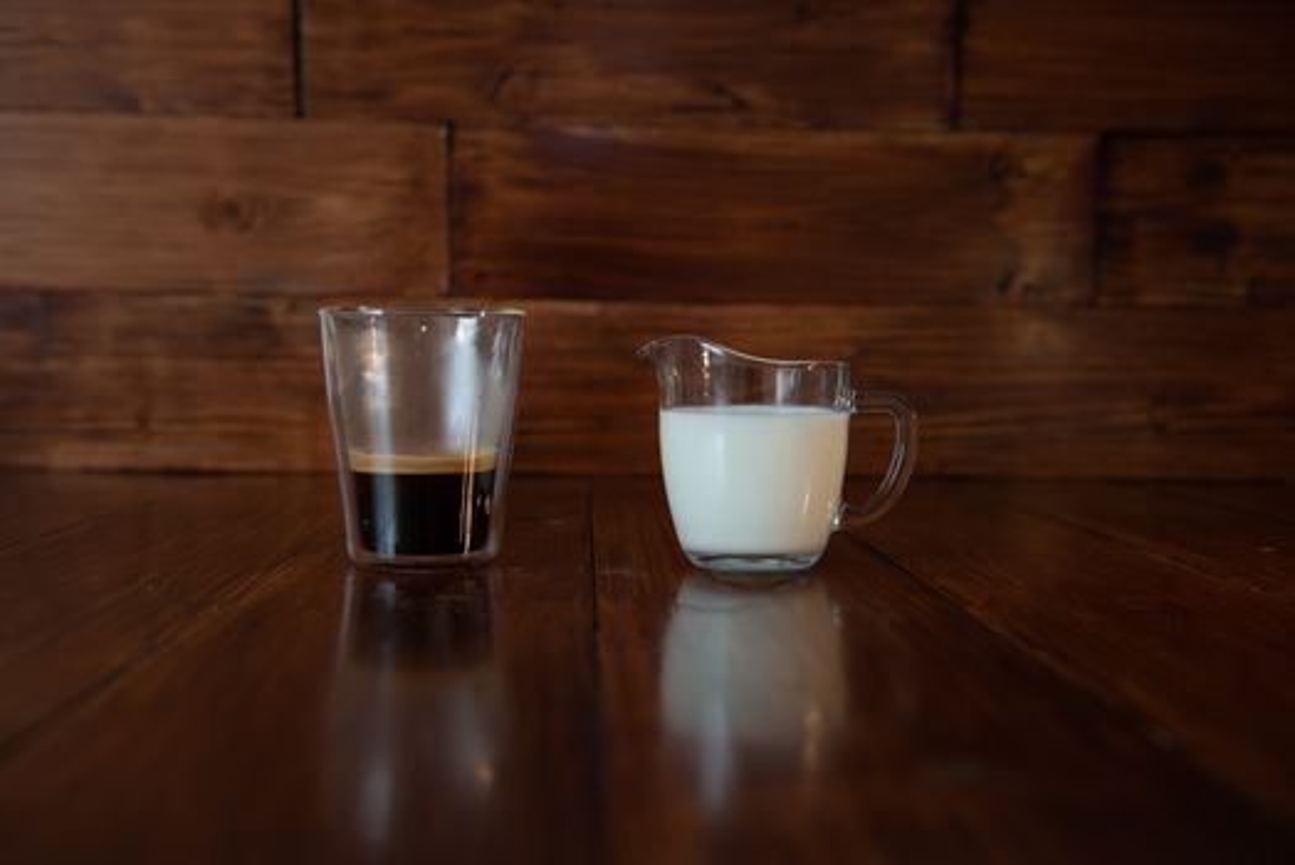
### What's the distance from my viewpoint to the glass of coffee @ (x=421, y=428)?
29.3 in

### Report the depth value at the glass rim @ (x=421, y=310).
29.3 in

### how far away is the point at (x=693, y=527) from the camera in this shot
29.6 in

